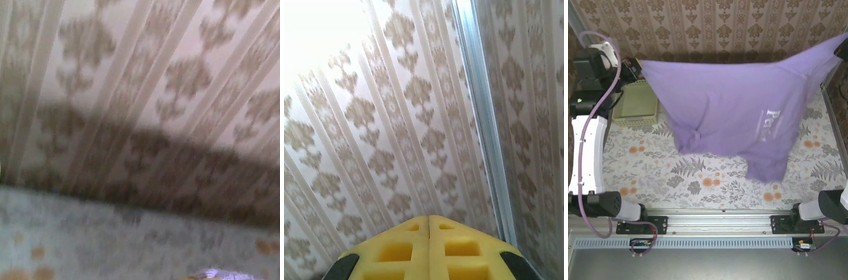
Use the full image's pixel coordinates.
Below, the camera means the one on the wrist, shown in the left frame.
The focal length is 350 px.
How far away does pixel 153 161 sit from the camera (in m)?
0.613

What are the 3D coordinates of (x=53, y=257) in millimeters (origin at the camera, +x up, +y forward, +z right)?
(-181, 555, -132)

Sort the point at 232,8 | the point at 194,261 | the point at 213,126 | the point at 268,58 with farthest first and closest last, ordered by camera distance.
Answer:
1. the point at 194,261
2. the point at 213,126
3. the point at 268,58
4. the point at 232,8

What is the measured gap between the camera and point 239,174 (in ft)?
2.152

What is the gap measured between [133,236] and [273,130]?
1.019 feet

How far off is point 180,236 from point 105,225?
0.491 ft

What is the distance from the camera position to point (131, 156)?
602mm

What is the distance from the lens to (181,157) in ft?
2.005

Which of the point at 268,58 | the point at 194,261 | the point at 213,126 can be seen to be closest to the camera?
the point at 268,58

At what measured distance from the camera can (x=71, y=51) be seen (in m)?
0.460

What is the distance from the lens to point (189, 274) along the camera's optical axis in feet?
2.035

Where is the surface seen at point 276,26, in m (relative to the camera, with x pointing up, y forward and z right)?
(0.146, 0.443, 0.175)

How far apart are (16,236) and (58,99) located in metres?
0.221

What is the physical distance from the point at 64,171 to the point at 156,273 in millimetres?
235

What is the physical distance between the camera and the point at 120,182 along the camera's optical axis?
25.55 inches

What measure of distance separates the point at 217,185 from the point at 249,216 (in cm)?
15.6

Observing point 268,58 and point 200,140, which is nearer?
point 268,58

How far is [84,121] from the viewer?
0.541 m

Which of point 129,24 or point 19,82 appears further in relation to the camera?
point 19,82

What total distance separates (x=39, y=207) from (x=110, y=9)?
34.6 cm

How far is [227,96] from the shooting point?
0.521 m

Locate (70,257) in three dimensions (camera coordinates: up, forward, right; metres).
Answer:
(-0.186, 0.565, -0.108)

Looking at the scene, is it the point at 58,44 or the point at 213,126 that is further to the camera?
the point at 213,126
